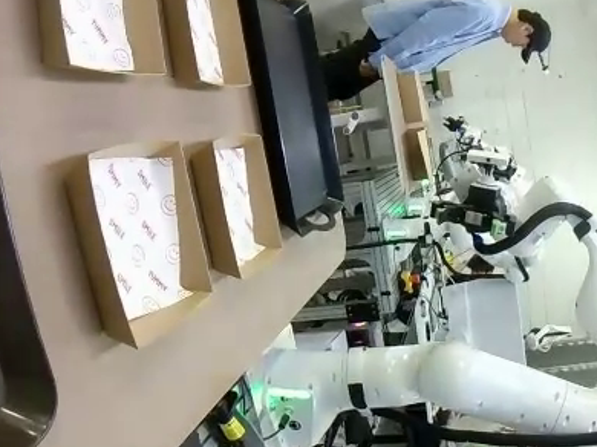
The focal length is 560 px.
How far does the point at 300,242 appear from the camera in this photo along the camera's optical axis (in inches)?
33.79

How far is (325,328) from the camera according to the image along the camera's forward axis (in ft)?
8.70

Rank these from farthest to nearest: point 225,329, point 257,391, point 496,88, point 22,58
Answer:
point 496,88, point 257,391, point 225,329, point 22,58

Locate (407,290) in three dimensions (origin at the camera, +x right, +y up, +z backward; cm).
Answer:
(56.1, -33.7, -279.1)

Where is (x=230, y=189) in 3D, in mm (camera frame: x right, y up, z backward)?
(-78, 40, -631)

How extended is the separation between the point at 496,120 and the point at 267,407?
4.19 meters

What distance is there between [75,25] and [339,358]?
74.8cm

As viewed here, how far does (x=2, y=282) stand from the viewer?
29.1cm

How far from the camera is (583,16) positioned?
4167mm

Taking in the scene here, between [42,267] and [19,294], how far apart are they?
0.06 metres

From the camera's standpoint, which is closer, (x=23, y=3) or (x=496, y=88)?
(x=23, y=3)

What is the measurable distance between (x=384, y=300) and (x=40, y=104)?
7.890 ft

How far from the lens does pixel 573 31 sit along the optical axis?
4.22 meters

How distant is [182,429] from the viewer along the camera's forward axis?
47.2cm

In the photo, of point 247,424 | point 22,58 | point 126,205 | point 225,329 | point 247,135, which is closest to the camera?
point 22,58

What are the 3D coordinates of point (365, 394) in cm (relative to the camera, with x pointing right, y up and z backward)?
(11.8, -30.4, -95.3)

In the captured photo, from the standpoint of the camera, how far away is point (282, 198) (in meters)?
0.77

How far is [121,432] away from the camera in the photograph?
390 millimetres

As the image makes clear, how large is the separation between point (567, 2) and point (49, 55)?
4919mm

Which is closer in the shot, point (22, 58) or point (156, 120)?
point (22, 58)

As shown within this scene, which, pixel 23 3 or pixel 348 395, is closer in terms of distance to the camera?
pixel 23 3

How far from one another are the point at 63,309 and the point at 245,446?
0.54 m

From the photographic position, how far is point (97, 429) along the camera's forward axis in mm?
365
